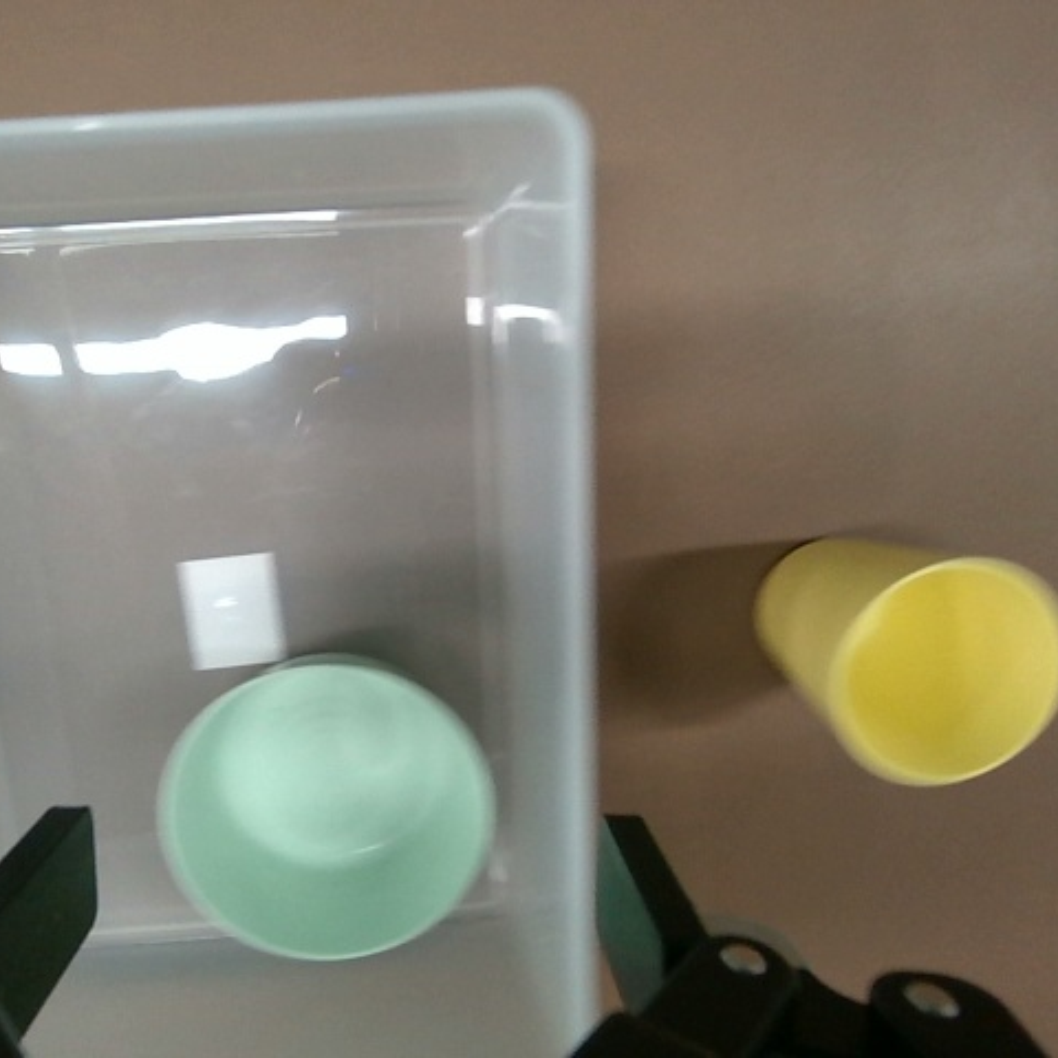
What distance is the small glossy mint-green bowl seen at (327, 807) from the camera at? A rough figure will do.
Around 37 centimetres.
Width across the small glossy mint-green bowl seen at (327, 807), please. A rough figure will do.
Roughly 12 centimetres.
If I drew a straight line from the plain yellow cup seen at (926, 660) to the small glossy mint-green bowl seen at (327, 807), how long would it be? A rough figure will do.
25 centimetres or so.
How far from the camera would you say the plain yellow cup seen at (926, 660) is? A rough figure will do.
It's about 33 centimetres away.
